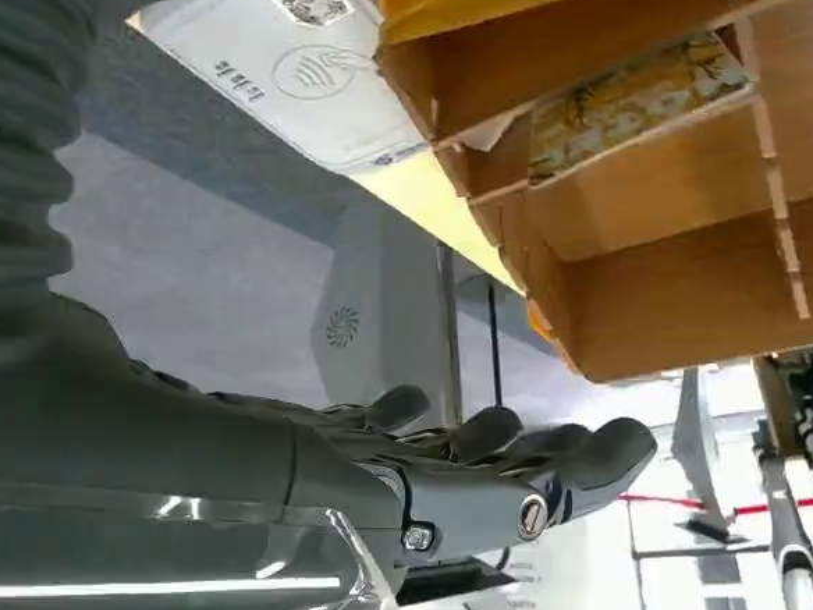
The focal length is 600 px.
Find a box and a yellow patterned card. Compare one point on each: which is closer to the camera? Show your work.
Box: pixel (300, 75), depth ≈ 24.0 cm
Yellow patterned card: pixel (635, 89), depth ≈ 15.5 cm
Depths: 15.5 < 24.0
Answer: yellow patterned card
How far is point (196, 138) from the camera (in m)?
1.436
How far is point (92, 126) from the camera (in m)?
1.369
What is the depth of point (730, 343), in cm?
25.1
